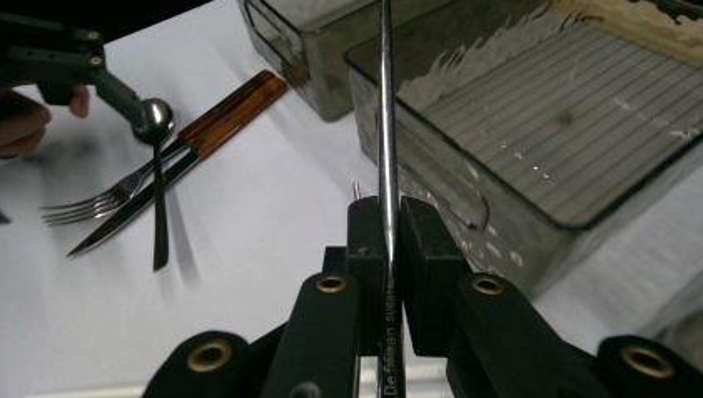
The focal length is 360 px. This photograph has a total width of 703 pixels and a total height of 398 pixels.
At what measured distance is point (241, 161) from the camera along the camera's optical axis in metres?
0.276

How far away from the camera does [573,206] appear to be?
8.43 inches

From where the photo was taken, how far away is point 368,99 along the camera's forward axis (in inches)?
8.04

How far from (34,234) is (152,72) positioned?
0.189m

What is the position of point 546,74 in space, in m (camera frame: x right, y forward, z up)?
(0.154, 0.285, 0.098)

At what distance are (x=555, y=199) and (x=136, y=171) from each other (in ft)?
0.968

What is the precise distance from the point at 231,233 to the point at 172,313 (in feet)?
0.190

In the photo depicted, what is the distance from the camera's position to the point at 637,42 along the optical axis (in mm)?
293

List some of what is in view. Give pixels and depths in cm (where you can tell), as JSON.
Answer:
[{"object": "fork", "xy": [91, 203], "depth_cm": 26.4}, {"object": "metal chopstick", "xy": [386, 99]}]

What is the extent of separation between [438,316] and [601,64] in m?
0.305

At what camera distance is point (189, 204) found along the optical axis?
0.258 meters

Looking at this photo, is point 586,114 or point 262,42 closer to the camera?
point 586,114

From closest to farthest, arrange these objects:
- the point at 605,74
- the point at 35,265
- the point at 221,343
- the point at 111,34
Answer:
the point at 221,343, the point at 35,265, the point at 605,74, the point at 111,34

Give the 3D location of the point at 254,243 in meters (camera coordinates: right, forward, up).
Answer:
(-0.062, 0.231, -0.028)

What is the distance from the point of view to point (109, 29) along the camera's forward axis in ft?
1.554

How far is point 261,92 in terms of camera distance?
1.004 feet

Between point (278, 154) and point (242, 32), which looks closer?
point (278, 154)

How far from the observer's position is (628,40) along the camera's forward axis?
29.6 centimetres
